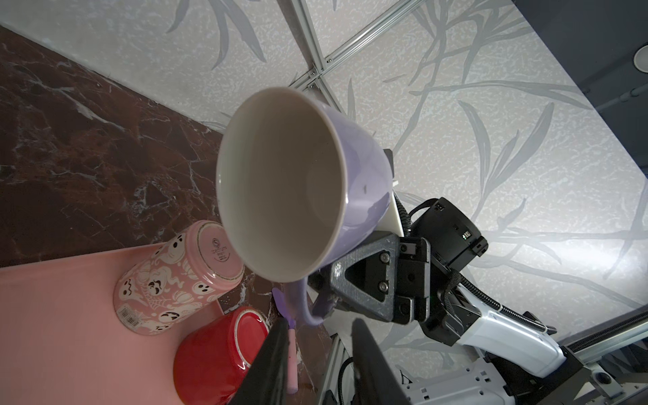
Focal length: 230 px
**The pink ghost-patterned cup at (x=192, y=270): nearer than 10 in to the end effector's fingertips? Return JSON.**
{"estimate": true}

